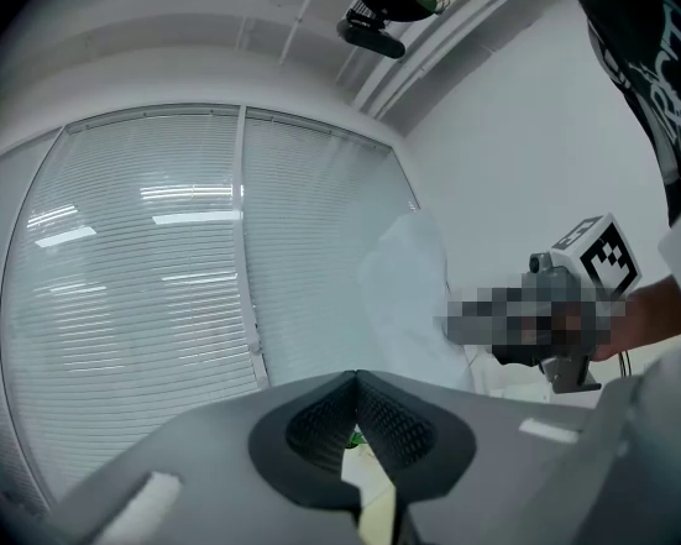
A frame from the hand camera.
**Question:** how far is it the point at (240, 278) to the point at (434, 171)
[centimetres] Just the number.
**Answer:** 141.3

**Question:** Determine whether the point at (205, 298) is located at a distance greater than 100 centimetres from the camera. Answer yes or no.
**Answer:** No.

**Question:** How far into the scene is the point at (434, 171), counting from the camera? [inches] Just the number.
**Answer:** 46.9

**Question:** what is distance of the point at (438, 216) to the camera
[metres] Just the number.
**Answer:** 1.174

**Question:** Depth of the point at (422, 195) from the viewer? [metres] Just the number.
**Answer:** 1.202

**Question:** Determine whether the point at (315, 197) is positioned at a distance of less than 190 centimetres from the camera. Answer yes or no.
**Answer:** Yes.

